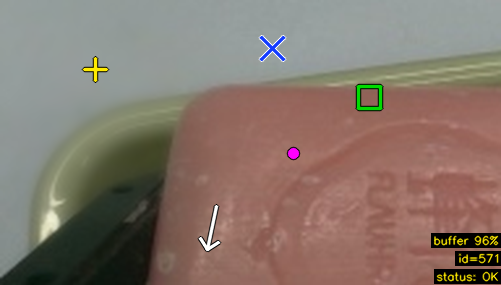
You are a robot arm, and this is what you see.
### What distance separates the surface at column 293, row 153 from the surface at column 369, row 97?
Approximately 14 mm

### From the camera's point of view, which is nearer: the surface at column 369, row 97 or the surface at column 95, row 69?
The surface at column 369, row 97

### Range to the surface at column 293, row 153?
Approximately 78 mm

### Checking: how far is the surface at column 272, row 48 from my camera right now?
Approximately 152 mm

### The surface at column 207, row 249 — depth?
Approximately 75 mm

